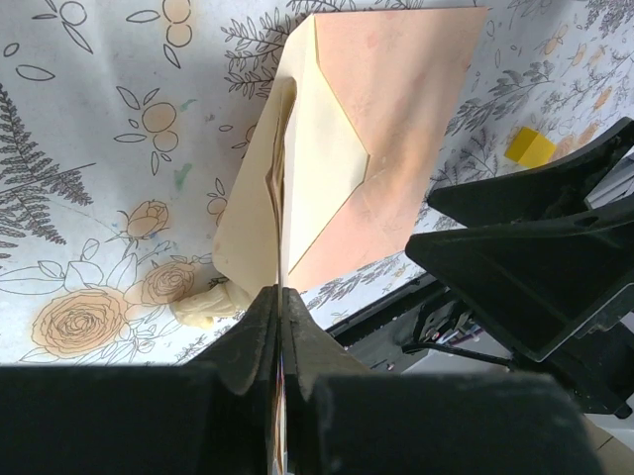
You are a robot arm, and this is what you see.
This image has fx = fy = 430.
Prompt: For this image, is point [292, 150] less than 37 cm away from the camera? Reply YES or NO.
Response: YES

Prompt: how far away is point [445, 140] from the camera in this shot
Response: 27.4 cm

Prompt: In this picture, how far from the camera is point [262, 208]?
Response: 17.4 cm

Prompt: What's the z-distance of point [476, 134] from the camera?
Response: 29.3 cm

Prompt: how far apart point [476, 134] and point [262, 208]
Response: 18.5 cm

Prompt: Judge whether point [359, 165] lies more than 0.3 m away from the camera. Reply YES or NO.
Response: NO

